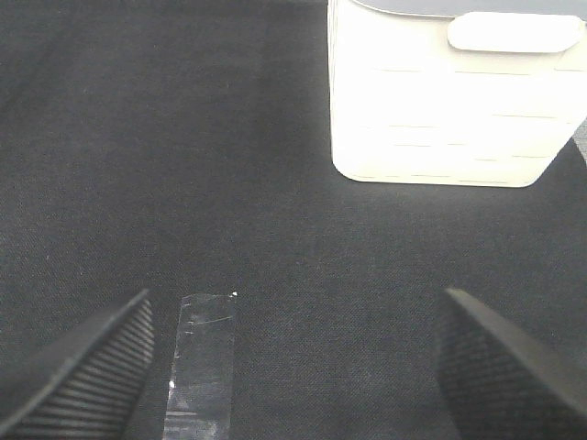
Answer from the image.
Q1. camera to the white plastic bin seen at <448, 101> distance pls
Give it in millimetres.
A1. 353 mm

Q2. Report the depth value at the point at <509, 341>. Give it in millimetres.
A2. 87 mm

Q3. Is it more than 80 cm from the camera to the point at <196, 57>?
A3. Nope

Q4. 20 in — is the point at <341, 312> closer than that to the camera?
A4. Yep

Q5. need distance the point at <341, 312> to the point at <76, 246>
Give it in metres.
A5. 0.226 m

